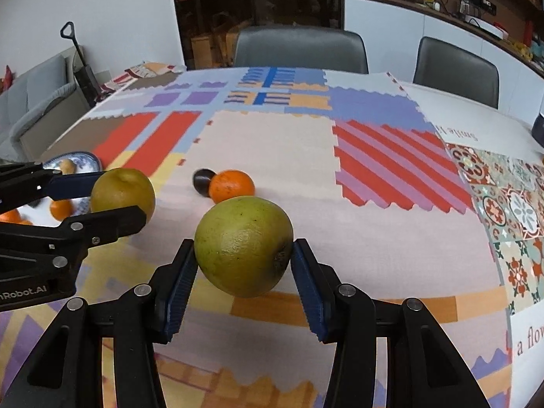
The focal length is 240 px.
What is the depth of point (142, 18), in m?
1.296
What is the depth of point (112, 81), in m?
1.350
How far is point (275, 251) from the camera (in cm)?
9.3
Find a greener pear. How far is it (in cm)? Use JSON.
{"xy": [244, 246], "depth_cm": 8.8}
